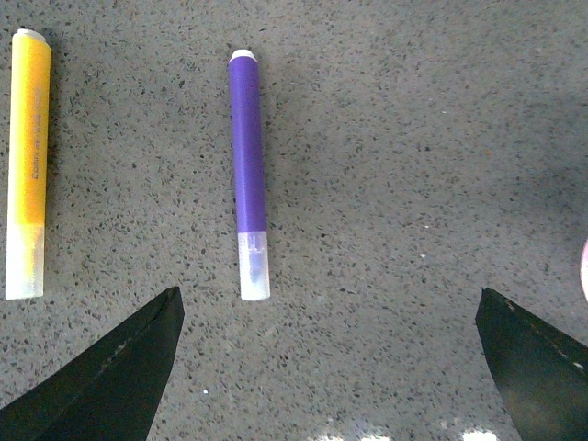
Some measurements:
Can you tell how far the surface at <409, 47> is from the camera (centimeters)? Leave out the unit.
22.2
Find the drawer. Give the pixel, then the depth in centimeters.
drawer not found
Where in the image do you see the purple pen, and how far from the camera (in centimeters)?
<249, 165>, 19.2 centimetres
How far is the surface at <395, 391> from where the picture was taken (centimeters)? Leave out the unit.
20.0
